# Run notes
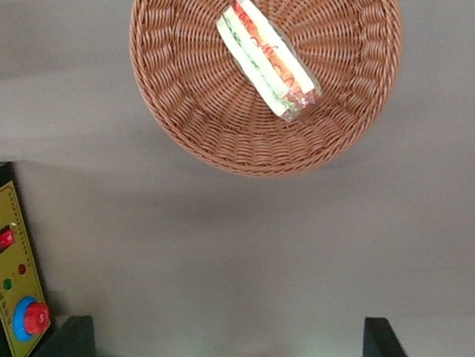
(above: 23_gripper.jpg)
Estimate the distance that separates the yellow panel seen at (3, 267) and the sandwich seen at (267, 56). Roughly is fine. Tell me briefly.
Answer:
About 422 mm apart.
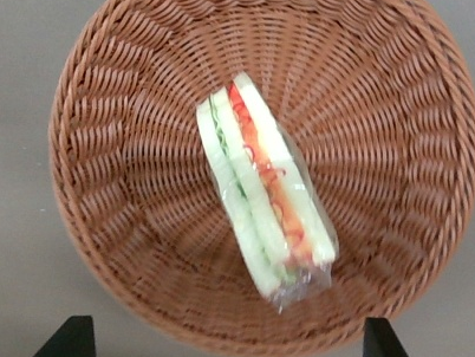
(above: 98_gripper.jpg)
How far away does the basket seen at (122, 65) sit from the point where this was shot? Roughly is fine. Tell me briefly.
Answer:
330 mm, roughly.
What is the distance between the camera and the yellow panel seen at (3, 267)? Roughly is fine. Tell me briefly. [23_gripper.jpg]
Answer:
Depth: 594 mm.
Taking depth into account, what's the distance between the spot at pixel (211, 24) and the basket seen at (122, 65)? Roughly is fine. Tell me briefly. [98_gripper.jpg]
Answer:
Roughly 71 mm in a straight line.
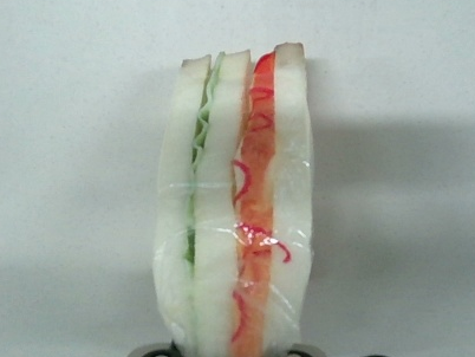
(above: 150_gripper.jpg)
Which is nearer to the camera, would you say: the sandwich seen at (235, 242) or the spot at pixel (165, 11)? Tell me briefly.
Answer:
The sandwich seen at (235, 242) is closer to the camera.
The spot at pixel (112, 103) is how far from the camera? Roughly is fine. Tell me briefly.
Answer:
The depth is 216 mm.
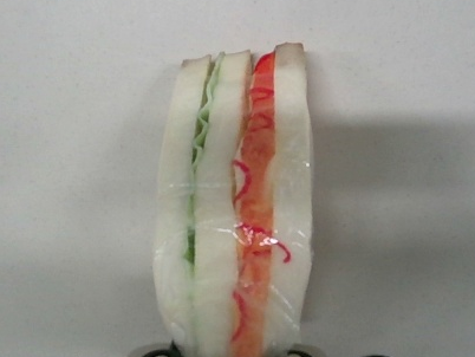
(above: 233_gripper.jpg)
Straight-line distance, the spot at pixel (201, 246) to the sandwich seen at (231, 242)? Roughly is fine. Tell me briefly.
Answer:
Straight line: 9 mm.
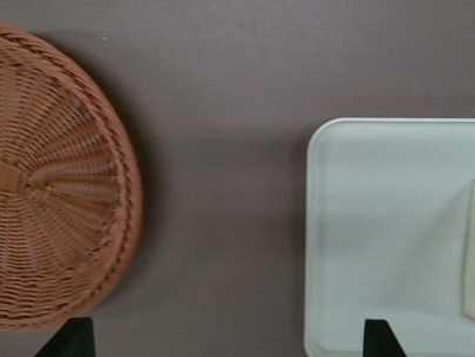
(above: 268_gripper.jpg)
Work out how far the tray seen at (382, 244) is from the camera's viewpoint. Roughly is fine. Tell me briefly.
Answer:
Somewhere near 443 mm.
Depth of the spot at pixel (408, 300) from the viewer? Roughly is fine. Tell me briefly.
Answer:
453 mm, roughly.
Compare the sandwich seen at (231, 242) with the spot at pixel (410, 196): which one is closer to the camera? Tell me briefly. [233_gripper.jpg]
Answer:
The sandwich seen at (231, 242) is closer.
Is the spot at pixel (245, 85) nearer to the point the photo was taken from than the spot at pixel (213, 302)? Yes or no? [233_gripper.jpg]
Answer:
no
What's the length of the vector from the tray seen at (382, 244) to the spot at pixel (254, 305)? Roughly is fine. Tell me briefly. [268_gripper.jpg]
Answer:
Best guess: 146 mm.
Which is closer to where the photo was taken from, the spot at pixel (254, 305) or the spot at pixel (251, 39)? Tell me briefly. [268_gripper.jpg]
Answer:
The closer one is the spot at pixel (251, 39).
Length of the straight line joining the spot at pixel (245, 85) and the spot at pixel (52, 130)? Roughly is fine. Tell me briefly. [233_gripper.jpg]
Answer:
Estimated: 96 mm.
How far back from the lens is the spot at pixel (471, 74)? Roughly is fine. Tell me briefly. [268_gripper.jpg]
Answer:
Roughly 393 mm from the viewpoint.
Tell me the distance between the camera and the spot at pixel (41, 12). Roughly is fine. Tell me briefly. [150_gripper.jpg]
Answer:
It's 208 mm away.
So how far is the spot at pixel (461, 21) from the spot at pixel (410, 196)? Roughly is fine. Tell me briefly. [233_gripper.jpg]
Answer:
Close to 77 mm.
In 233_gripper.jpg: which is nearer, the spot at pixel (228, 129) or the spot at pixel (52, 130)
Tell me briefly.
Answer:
The spot at pixel (228, 129) is nearer the lens.
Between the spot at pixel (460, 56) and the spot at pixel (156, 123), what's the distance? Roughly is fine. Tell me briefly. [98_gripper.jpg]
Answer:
Straight line: 217 mm.
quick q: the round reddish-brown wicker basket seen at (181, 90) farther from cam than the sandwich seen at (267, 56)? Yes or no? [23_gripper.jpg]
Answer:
yes
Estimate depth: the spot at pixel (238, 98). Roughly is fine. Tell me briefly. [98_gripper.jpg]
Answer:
307 mm from the camera.
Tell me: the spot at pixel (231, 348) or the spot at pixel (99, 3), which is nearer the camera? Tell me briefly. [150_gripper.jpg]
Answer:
Going with the spot at pixel (231, 348).
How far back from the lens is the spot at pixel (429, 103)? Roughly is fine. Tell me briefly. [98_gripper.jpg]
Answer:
I'd say 307 mm.
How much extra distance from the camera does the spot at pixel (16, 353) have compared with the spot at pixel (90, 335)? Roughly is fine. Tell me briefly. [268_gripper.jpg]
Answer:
384 mm.
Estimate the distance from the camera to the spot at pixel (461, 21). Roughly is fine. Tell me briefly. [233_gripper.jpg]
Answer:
About 181 mm.
